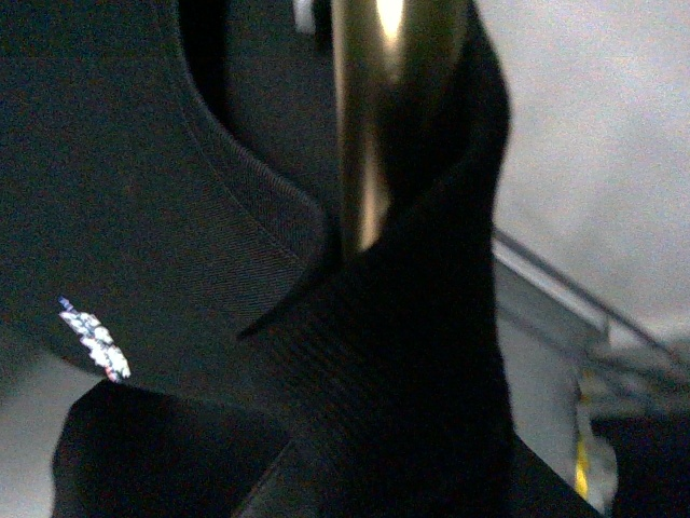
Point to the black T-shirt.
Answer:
[163, 194]

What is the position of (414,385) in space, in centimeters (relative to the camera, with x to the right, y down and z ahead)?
(1.0, 1.7, 6.1)

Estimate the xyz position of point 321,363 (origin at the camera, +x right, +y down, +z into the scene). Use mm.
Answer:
(-3, 14, 61)

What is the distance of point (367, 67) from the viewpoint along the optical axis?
6.6 centimetres

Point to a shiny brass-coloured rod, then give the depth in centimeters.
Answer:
[372, 130], 6.9 centimeters

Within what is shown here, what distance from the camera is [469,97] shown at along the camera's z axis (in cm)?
6.6

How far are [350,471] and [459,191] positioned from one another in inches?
1.66

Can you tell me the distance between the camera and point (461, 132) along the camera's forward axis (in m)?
0.070

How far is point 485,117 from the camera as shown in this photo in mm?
64

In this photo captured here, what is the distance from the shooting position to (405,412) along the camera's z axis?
0.061m

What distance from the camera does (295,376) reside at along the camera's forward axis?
0.062 metres

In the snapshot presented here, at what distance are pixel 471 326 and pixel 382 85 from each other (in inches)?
1.54

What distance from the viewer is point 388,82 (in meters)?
0.065

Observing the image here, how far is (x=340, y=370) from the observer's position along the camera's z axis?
60 millimetres

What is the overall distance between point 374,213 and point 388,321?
0.021 meters
